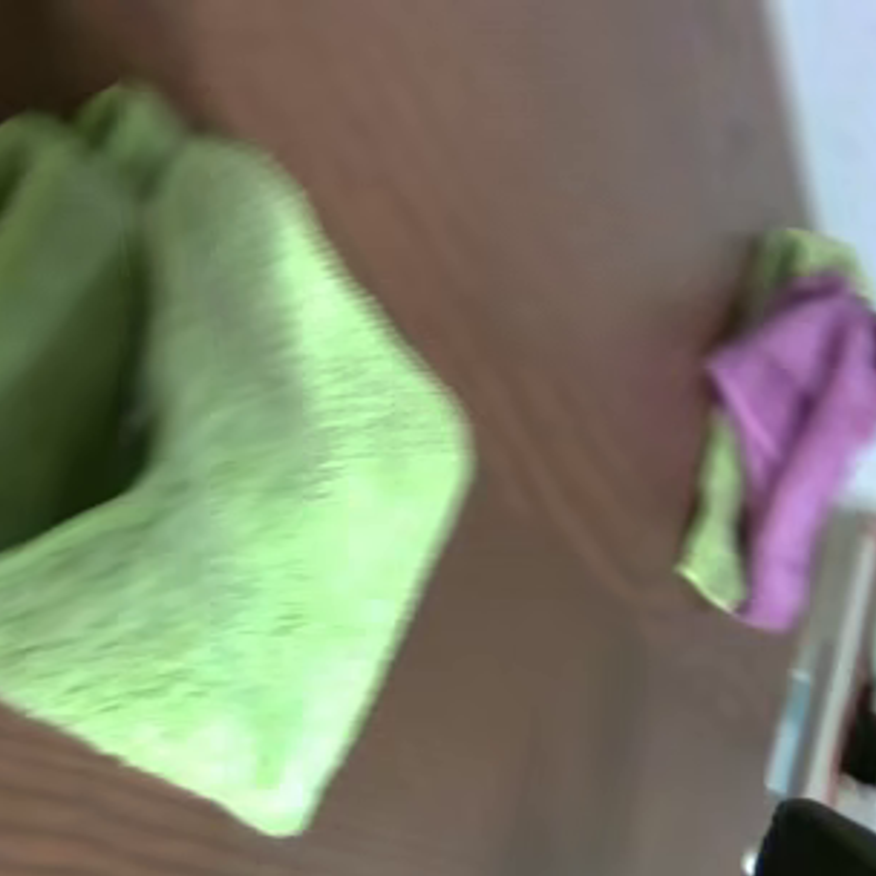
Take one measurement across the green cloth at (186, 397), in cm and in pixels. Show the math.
True span ~ 11.4 cm
Endpoints: (31, 713), (291, 186)
Apparent span = sqrt((291 - 31)**2 + (713 - 186)**2) = 588 px
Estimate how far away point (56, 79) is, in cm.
18.3
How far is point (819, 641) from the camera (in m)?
1.189
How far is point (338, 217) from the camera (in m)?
0.256
